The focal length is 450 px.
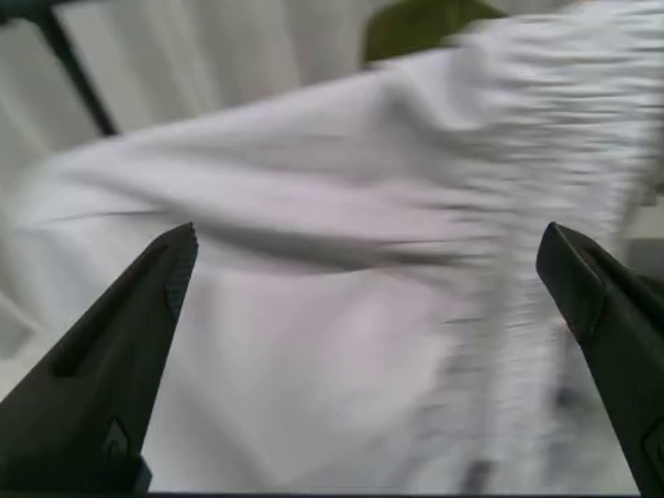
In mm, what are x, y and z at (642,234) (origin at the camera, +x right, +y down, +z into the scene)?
(761, -36, 1087)

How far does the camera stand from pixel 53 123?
1064 mm

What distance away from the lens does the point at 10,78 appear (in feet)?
3.148

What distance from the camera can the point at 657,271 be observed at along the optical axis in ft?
3.811

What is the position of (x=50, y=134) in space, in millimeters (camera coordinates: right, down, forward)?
(-683, -277, 1073)

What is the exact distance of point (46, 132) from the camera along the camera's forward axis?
1.067 m

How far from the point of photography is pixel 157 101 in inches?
43.85

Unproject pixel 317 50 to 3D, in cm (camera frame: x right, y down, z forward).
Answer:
(-3.8, -50.6, 113.9)

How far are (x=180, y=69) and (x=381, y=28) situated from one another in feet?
2.023

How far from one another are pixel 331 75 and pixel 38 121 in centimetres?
72.1

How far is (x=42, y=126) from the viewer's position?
41.47 inches

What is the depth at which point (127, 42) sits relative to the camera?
990 millimetres

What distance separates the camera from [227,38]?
1.049 m

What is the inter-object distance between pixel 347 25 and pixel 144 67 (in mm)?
502

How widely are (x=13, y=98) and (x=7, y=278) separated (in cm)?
58.1

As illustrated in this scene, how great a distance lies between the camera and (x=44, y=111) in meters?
1.038
